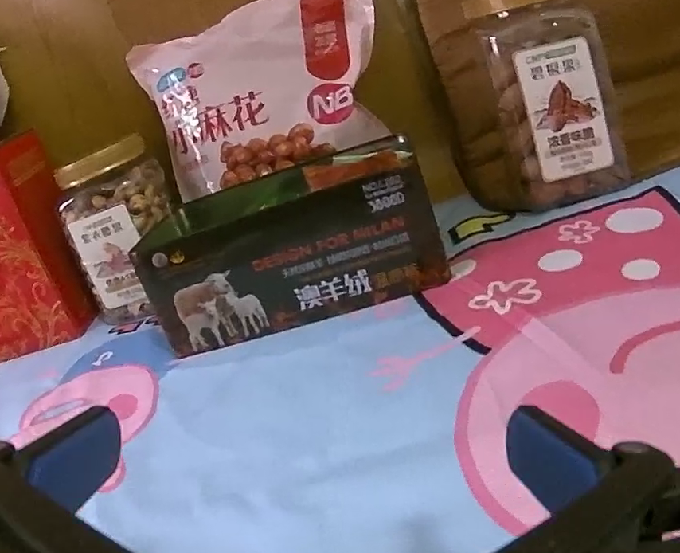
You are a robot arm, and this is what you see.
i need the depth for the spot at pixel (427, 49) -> 52.5 cm
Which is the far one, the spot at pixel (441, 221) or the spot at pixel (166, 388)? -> the spot at pixel (441, 221)
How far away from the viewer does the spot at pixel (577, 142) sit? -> 39.7 cm
